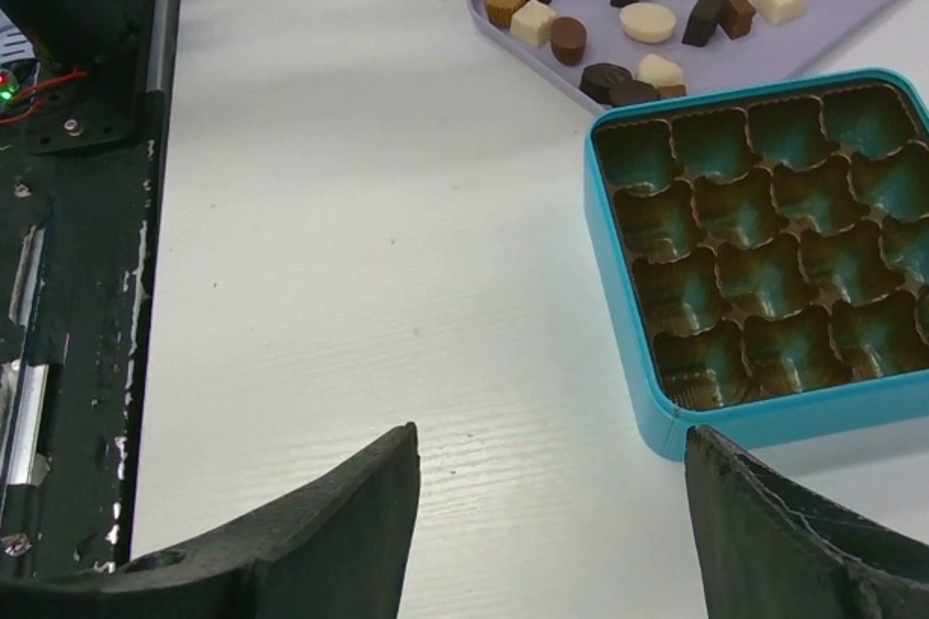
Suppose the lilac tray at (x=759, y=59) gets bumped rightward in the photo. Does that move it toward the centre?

no

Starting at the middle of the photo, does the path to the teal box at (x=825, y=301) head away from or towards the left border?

away from

